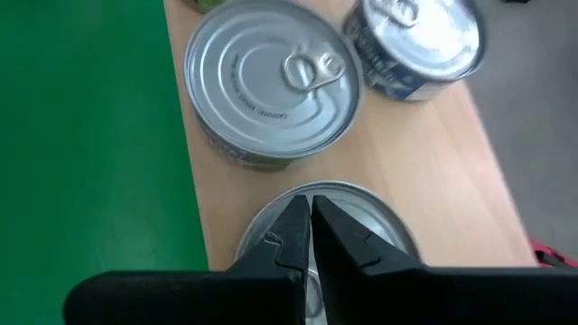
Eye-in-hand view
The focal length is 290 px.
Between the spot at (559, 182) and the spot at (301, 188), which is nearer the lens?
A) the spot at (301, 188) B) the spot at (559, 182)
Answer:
A)
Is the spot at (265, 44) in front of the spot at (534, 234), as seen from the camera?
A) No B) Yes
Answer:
B)
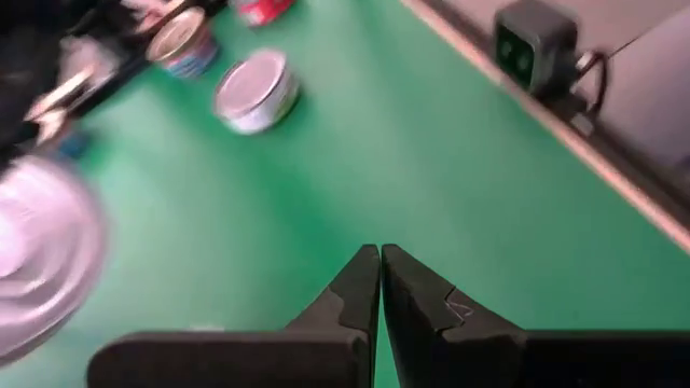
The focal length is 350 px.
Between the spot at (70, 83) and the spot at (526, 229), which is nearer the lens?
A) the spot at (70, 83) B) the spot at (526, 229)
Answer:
B)
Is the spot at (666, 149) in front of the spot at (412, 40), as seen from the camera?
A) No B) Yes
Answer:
B)
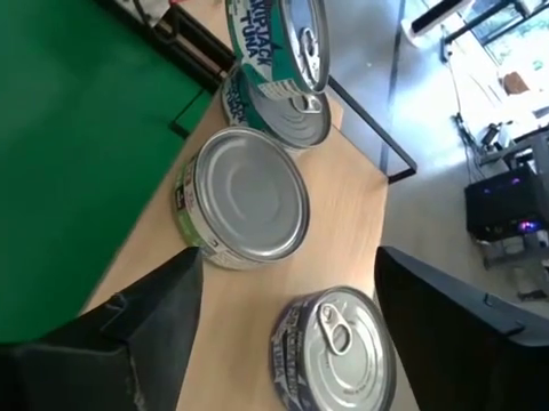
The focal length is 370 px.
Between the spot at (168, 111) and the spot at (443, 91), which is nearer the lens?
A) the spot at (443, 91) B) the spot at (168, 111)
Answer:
B)
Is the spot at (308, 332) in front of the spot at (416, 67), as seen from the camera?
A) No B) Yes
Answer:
B)
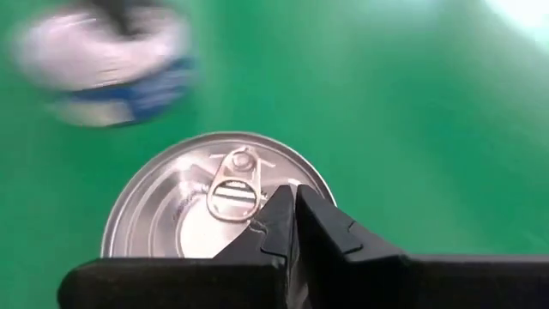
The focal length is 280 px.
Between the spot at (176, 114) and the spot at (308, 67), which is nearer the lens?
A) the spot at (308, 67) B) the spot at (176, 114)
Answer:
B)
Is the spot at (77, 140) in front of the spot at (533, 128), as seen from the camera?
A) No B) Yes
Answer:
B)
